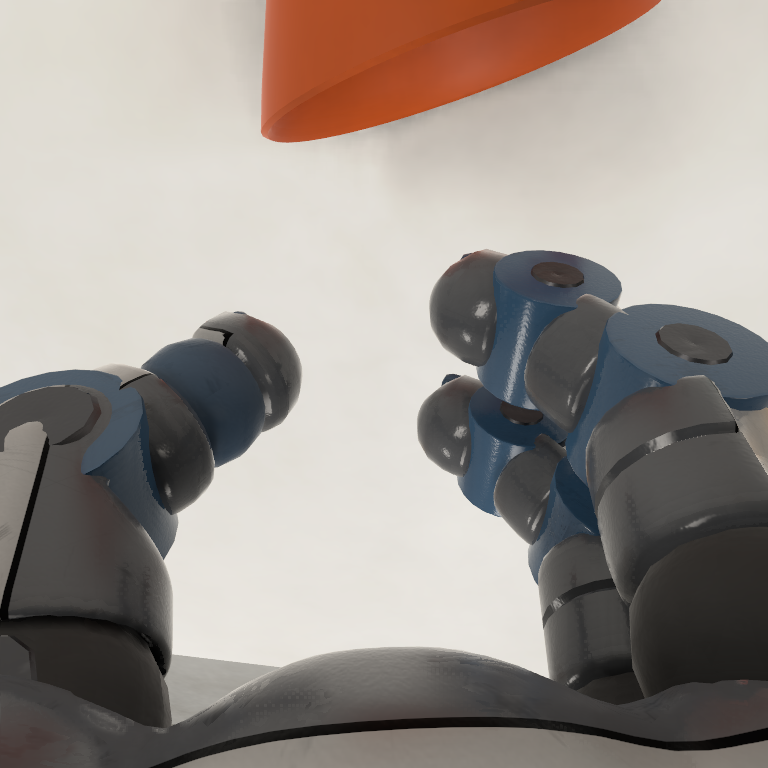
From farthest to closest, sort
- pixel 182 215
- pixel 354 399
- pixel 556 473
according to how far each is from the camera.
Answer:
pixel 354 399, pixel 182 215, pixel 556 473

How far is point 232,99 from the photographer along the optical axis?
0.212 m

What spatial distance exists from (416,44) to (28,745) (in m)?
0.117

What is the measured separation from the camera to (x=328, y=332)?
0.924 ft

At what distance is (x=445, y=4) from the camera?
101 mm

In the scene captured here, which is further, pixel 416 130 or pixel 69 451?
pixel 416 130

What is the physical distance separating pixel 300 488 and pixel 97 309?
0.169 meters

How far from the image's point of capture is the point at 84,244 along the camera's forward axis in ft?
0.858

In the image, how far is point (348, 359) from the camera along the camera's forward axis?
0.292 m

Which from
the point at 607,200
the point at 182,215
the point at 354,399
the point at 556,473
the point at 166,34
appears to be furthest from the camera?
the point at 354,399

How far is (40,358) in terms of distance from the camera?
31.4 centimetres

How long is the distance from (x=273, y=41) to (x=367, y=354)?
175 millimetres

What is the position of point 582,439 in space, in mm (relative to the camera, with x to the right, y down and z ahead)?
(30, 8, 82)

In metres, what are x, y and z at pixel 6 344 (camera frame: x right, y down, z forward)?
(-0.217, -0.023, 0.310)

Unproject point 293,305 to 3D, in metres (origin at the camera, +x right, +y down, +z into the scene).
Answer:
(-0.046, -0.040, 0.273)

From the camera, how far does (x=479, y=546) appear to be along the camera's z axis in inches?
15.55

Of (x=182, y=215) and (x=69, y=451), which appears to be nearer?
(x=69, y=451)

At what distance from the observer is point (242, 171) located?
0.230 meters

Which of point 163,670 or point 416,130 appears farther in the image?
point 416,130

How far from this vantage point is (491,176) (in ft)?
0.727

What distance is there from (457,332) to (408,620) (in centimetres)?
44.4

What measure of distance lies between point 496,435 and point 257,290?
0.194 m

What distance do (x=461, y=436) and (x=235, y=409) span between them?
0.046m
